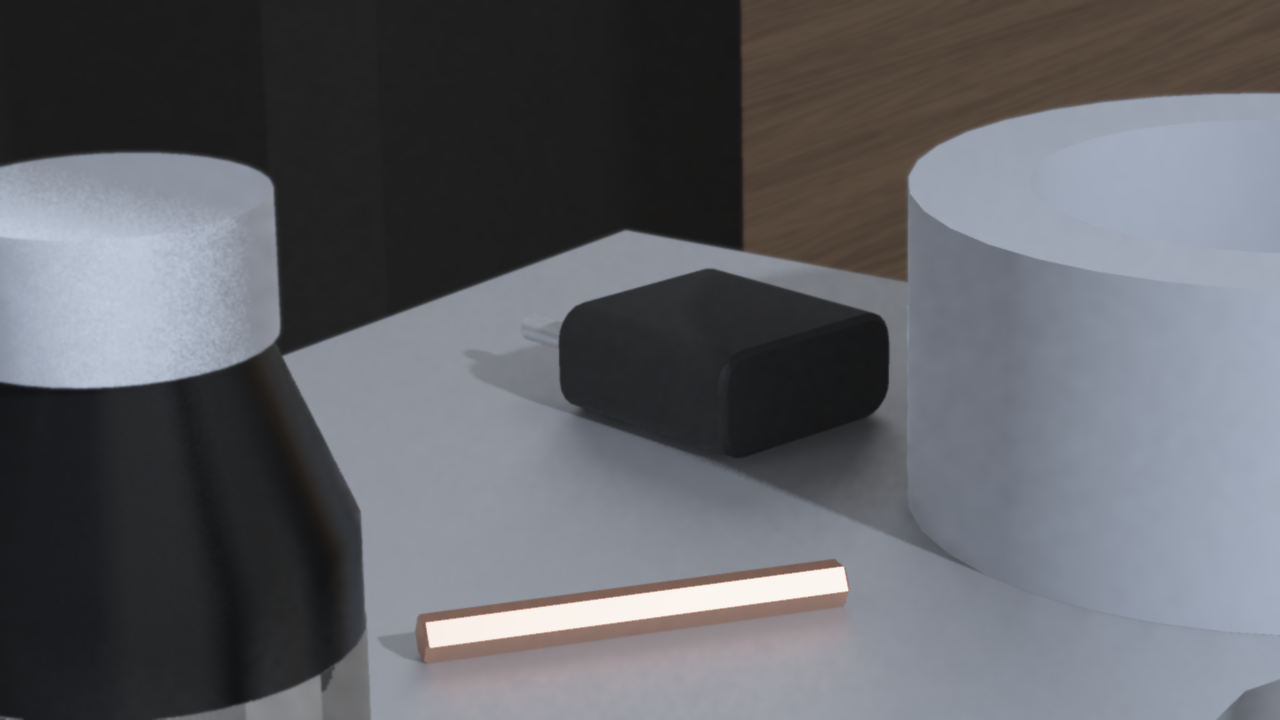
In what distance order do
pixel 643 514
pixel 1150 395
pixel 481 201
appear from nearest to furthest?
pixel 1150 395 → pixel 643 514 → pixel 481 201

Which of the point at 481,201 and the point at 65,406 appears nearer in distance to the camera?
the point at 65,406

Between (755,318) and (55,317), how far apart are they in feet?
0.890

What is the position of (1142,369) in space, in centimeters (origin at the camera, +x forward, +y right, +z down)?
(48.3, 6.7, 0.1)

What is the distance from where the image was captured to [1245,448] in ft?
1.575

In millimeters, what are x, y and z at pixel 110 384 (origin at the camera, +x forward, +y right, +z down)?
(310, -45, 2)

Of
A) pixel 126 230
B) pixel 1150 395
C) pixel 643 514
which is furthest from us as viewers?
pixel 643 514

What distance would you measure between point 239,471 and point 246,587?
10mm

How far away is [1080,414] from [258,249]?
19.7 centimetres

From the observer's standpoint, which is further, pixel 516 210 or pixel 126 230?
pixel 516 210

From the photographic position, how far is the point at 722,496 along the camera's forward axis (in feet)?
1.783

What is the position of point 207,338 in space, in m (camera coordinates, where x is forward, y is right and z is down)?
(0.313, -0.037, -0.002)

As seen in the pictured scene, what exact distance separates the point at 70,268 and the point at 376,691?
175 millimetres

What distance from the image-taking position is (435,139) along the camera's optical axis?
1.780m

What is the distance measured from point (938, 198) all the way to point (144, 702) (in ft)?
0.756

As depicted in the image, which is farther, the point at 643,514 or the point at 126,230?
the point at 643,514

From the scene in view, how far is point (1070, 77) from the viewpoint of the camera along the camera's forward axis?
13.730 ft

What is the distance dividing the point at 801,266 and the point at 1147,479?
0.182 metres

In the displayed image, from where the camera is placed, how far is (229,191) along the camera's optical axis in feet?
1.052

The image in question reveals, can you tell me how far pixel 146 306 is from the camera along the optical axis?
30.9 centimetres

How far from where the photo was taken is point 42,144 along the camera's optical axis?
257.5 centimetres

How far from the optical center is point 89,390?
31.1 cm

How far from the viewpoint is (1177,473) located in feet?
1.589
